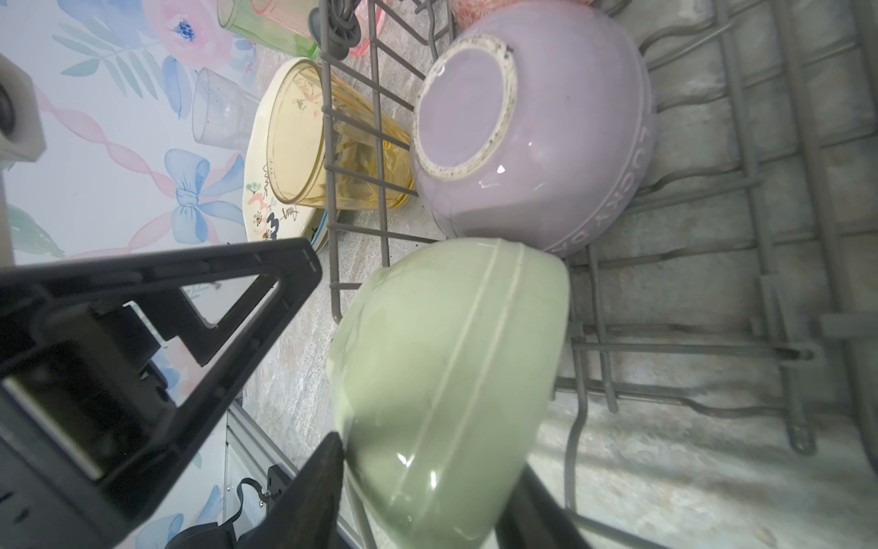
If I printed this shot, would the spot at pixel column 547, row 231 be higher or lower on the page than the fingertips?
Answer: Higher.
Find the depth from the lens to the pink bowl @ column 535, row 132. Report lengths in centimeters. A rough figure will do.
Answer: 11 cm.
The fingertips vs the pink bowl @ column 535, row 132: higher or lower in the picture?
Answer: Lower.
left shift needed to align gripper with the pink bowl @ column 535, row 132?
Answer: No.
